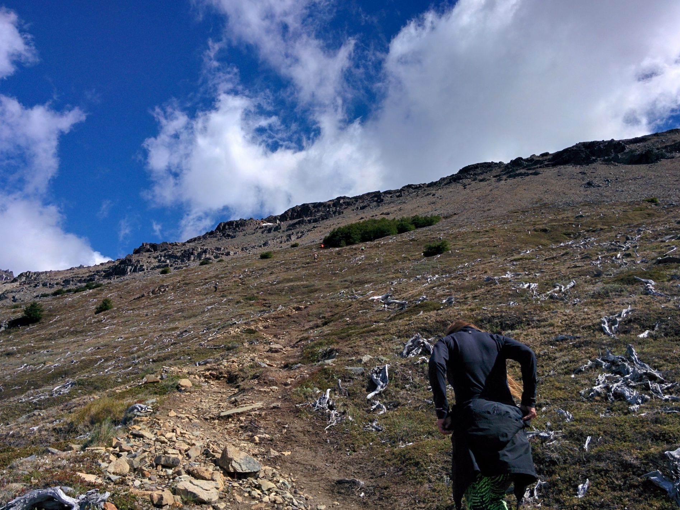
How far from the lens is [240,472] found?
686 cm

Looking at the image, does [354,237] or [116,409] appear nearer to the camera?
[116,409]

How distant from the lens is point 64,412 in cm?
1193

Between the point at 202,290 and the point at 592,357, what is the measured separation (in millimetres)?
40559

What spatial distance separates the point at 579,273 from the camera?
17.3 metres

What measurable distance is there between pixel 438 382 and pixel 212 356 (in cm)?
1643

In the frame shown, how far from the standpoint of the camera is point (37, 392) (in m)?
18.2

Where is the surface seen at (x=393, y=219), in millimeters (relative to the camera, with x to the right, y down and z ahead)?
(9273, -6156, 66719)

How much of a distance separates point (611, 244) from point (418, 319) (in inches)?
611

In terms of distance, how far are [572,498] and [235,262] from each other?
64.2 meters

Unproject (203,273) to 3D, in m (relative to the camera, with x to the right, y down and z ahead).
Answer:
(-20.37, 2.75, 57.65)

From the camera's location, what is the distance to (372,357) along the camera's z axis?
12.7 metres

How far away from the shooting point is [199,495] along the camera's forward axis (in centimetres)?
580

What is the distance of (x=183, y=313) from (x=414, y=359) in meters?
27.2

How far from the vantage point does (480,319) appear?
45.4ft

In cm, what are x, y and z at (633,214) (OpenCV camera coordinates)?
(2912, -404, 3847)

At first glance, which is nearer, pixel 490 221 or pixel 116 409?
pixel 116 409

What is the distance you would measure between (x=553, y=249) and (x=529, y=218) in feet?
73.5

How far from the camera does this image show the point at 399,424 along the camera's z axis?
8.79 metres

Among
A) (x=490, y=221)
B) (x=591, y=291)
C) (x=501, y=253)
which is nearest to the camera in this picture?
(x=591, y=291)

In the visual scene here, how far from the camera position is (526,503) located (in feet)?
18.1

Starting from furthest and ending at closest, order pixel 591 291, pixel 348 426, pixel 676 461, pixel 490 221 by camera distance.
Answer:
pixel 490 221 > pixel 591 291 > pixel 348 426 > pixel 676 461

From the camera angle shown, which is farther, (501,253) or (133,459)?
(501,253)
